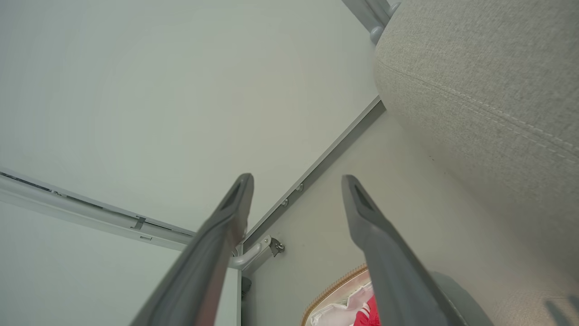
What distance is the surface at (313, 153) from the camera at, in centimeters? Round it. Return JSON.
=> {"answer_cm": 77}
Distance of the surface at (206, 87) from the lens, in centimeters? Round it. Return JSON.
=> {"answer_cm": 58}
Determine whether the surface at (321, 199) or the surface at (165, 30) is closer to the camera. Return JSON.
=> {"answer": "surface at (165, 30)"}
Depth estimate for the surface at (481, 312), please. (Unit: centimeters) Round it. Return JSON.
=> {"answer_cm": 35}
What's the camera depth reading for the surface at (194, 220), in centimeters? Round it. Return JSON.
=> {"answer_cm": 87}
Camera distance of the surface at (113, 50), in centimeters? Round it. Return JSON.
=> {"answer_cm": 50}
